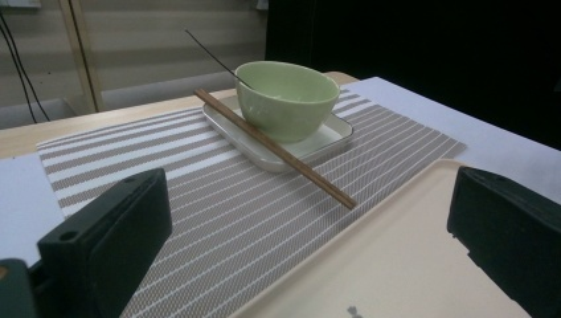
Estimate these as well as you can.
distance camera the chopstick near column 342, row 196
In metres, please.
0.242 m
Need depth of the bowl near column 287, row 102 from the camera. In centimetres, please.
27.7 cm
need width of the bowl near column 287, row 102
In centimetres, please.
10.2 cm
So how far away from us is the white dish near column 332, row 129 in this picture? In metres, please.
0.380 m
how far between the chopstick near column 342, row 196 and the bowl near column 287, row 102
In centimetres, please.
10.3 cm
